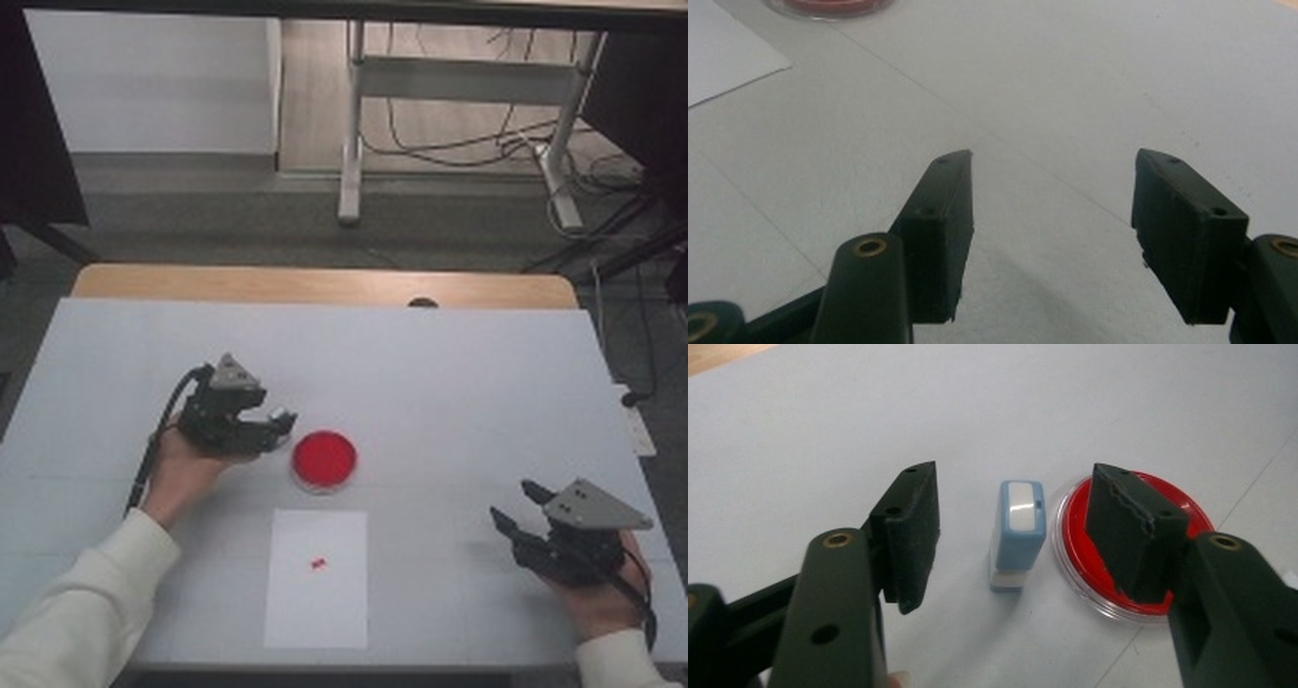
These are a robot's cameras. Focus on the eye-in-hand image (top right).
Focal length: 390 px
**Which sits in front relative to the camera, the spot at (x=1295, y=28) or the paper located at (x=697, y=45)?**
The paper located at (x=697, y=45)

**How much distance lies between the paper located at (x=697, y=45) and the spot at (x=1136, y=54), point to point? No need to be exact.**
Approximately 25 cm

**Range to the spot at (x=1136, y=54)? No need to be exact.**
Approximately 24 cm

